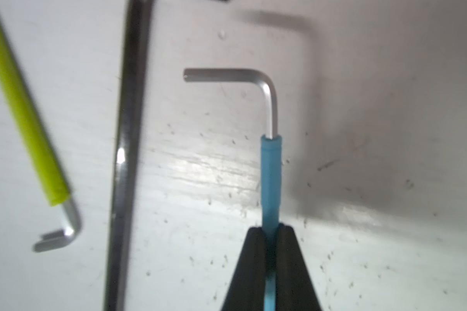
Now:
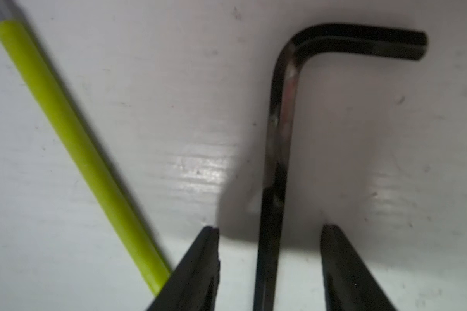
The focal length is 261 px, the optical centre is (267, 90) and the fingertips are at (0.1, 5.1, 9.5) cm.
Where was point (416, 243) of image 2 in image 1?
[238, 159]
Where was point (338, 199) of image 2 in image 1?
[181, 115]
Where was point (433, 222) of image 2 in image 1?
[250, 141]
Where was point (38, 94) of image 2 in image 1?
out of view
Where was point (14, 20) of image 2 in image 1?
out of view
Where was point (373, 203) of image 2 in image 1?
[206, 121]
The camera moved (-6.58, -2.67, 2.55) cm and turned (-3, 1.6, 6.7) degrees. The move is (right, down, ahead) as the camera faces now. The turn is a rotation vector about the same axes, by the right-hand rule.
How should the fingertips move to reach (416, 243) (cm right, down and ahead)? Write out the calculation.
In image 1: (238, 159)
Lens distortion: small
Corrected for the turn = (238, 159) rotated by (3, -1.6, -6.7) degrees = (238, 148)
Parallax in x = 238 − 416 = -178 px
Pixels from centre = 238 − 267 = -29 px
Depth = (focal length × move right − pixels from centre × move ahead) / parallax = (261 × (-6.58) − (-29) × 2.55) / (-178) = (-1717.38 − (-73.95)) / (-178) = -1643.43 / (-178) = 9.2 cm
Right of the camera ≈ 5.3 cm
Down from the camera ≈ 5.1 cm
Offset = (right, down, depth) − fingertips = (5.3, 5.1, 9.2) − (0.1, 5.1, 9.5) = (5.2, 0.0, -0.3) cm
Between the fingers? no
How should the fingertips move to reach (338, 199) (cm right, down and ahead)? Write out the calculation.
In image 1: (181, 115)
Lens distortion: small
Corrected for the turn = (181, 115) rotated by (3, -1.6, -6.7) degrees = (176, 112)
Parallax in x = 176 − 338 = -162 px
Pixels from centre = 176 − 267 = -91 px
Depth = (focal length × move right − pixels from centre × move ahead) / parallax = (261 × (-6.58) − (-91) × 2.55) / (-162) = (-1717.38 − (-232.05)) / (-162) = -1485.33 / (-162) = 9.2 cm
Right of the camera ≈ 2.5 cm
Down from the camera ≈ 3.6 cm
Offset = (right, down, depth) − fingertips = (2.5, 3.6, 9.2) − (0.1, 5.1, 9.5) = (2.4, -1.5, -0.3) cm
Between the fingers? maybe
